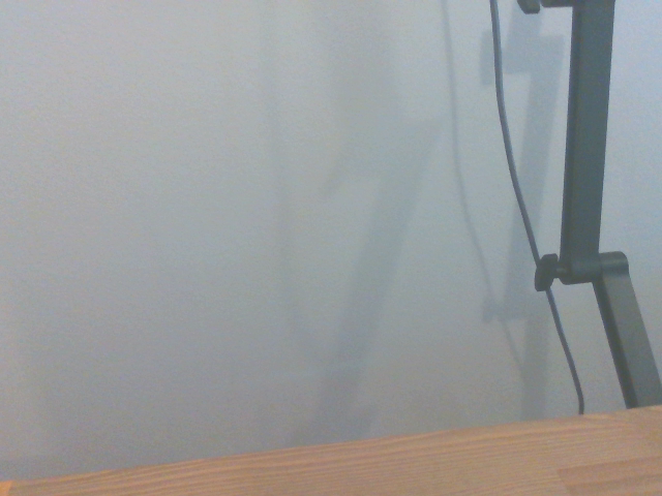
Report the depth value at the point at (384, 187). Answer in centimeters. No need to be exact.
~66 cm
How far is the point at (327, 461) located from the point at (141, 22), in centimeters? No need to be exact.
~41 cm
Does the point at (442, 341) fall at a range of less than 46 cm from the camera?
no
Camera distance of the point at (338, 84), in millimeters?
~604 mm
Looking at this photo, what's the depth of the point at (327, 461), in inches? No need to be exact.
~15 in
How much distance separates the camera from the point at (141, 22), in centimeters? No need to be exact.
~56 cm
